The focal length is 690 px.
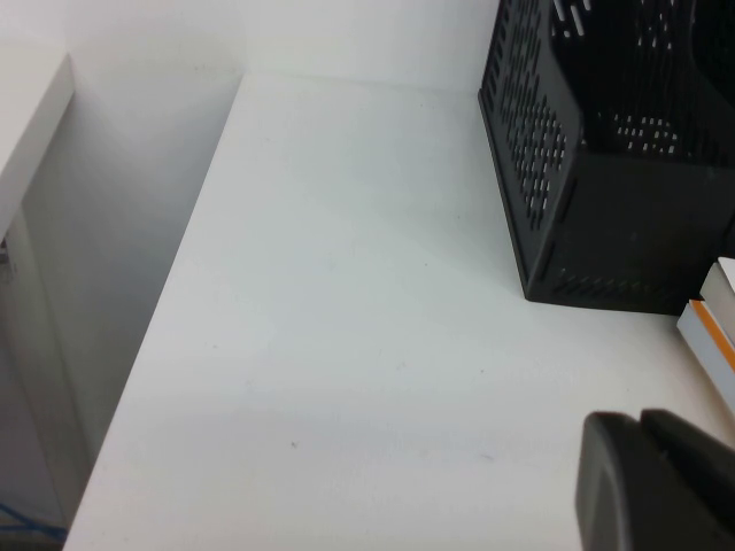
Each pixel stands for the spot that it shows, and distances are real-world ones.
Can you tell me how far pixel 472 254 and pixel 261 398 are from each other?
17.3 cm

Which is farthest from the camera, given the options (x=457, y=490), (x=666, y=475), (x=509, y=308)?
(x=509, y=308)

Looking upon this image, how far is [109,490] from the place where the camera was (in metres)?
0.276

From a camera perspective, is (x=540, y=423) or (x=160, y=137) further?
(x=160, y=137)

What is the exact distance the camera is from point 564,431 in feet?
1.078

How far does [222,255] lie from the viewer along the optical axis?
1.309 feet

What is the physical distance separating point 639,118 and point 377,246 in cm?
25.0

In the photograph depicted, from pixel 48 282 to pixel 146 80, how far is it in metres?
0.265

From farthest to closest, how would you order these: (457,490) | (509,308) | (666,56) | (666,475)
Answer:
(666,56), (509,308), (457,490), (666,475)

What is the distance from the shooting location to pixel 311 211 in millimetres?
443

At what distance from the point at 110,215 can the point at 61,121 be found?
0.329ft

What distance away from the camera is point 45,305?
71.5 cm

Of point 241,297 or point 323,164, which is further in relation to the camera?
point 323,164

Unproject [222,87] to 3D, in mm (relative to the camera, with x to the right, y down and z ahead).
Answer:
(-120, -169, 596)

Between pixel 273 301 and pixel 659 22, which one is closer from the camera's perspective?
pixel 273 301

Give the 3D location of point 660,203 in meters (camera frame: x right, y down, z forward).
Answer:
(0.151, -0.041, 0.354)

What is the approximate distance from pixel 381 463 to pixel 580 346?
139 mm

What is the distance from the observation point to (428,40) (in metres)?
0.570

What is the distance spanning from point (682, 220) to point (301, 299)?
8.00 inches

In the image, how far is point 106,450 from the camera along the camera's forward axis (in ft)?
0.952

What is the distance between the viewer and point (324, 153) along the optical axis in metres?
0.502

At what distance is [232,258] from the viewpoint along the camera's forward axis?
0.397 m

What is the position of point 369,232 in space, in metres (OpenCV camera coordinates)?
(0.004, -0.033, 0.434)
